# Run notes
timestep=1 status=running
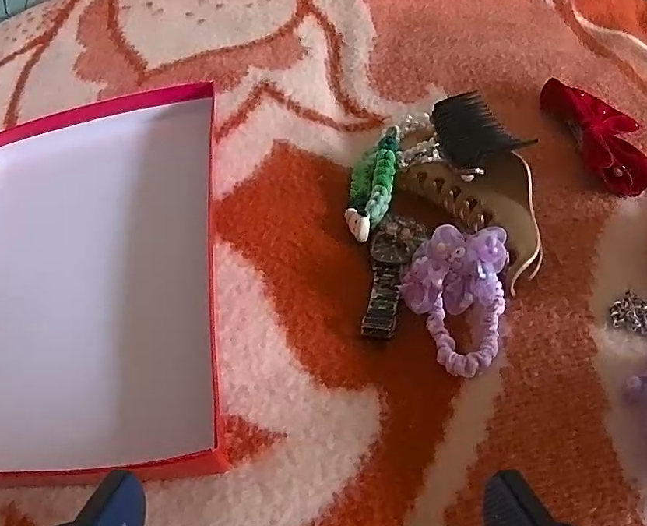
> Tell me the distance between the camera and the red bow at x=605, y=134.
31.1 cm.
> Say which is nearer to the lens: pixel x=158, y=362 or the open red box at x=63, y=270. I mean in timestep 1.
Pixel x=158, y=362.
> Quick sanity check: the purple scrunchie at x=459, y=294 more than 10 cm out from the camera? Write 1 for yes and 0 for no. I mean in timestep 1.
1
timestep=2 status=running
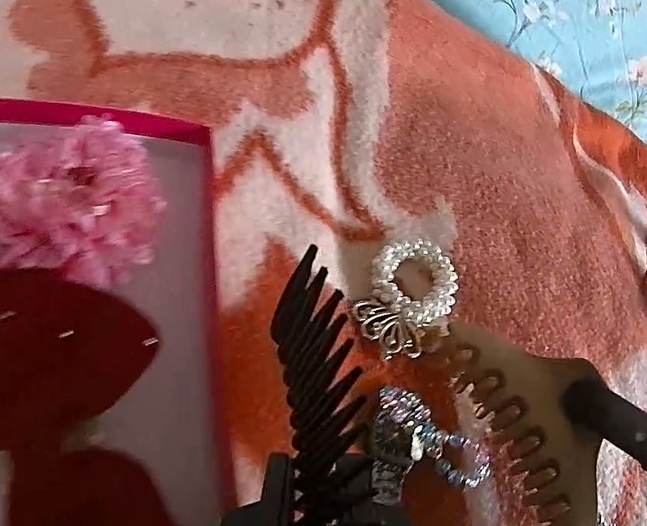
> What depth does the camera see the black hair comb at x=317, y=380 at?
11.8 cm.
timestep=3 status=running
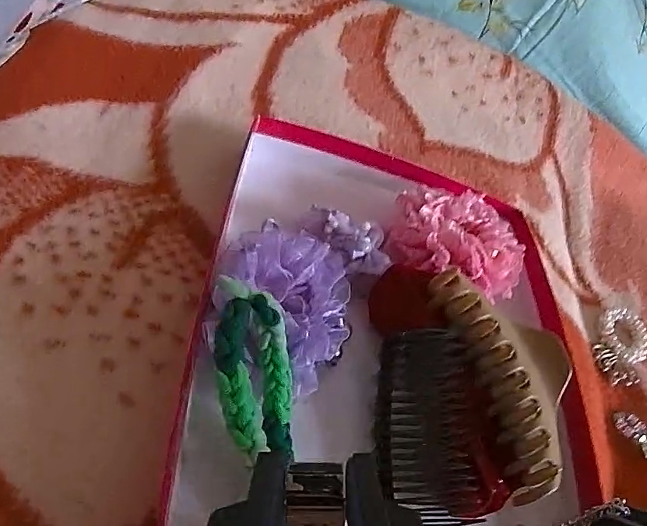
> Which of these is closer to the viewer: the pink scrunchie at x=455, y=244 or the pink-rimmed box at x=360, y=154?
The pink scrunchie.
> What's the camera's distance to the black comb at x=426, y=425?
20.3 cm.
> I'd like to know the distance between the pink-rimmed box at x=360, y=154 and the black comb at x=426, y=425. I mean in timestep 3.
19.3 cm.
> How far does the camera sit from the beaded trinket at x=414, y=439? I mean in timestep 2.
23.1 cm.
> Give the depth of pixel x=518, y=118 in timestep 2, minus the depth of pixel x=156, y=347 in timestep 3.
25.6 cm.
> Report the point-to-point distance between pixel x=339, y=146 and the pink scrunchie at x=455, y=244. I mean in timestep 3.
10.8 cm.
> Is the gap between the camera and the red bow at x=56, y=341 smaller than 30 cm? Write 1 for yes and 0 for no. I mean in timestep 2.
1
